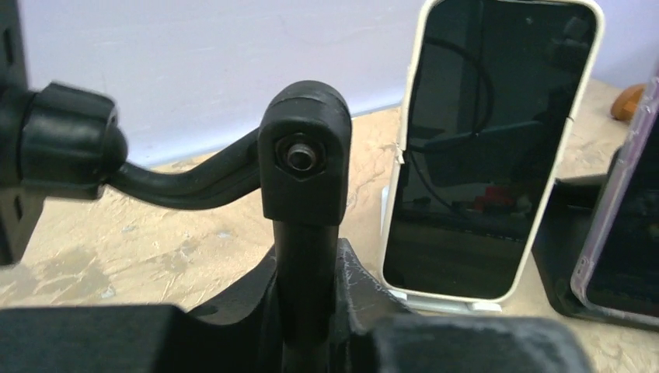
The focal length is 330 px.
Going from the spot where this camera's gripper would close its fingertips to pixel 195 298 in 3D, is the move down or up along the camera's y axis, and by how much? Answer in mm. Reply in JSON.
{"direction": "down", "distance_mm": 41}

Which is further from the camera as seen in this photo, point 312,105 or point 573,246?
point 573,246

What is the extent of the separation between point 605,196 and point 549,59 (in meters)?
0.08

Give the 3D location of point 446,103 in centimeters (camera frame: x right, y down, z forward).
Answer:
(5.0, -3.8, 14.8)

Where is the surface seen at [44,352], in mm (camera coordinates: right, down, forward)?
(-27, 15, 31)

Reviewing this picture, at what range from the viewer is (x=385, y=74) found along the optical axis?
0.41 meters

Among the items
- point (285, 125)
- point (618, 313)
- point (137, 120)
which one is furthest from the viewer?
point (137, 120)

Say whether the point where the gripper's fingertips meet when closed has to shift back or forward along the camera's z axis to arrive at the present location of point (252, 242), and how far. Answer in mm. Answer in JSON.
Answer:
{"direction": "forward", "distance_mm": 87}

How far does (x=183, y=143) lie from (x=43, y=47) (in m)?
0.12

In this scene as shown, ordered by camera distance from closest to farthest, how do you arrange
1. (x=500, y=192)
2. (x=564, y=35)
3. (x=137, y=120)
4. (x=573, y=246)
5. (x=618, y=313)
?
(x=564, y=35) → (x=500, y=192) → (x=618, y=313) → (x=573, y=246) → (x=137, y=120)

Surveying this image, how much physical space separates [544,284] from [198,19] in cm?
32.8

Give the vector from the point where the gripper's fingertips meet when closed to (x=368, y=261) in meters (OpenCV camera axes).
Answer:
(0.031, 0.023, 0.078)

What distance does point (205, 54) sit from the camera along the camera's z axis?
11.56 inches

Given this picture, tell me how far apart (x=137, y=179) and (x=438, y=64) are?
0.12 metres

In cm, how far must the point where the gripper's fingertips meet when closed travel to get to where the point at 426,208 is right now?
5.8

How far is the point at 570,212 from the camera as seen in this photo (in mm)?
244

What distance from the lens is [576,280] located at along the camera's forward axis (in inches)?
7.17

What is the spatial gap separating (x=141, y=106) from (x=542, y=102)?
0.983ft

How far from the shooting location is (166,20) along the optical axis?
10.42 inches

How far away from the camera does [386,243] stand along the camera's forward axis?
17.5cm

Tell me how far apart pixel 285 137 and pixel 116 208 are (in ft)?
0.81

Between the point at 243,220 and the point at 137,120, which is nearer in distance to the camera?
the point at 243,220

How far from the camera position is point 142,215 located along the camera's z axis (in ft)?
0.82

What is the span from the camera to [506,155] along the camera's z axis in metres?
0.15

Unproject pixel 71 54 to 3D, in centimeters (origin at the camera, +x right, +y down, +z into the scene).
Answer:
(-19.7, -10.1, 24.6)

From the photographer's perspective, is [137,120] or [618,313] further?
[137,120]

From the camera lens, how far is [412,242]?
0.17 m
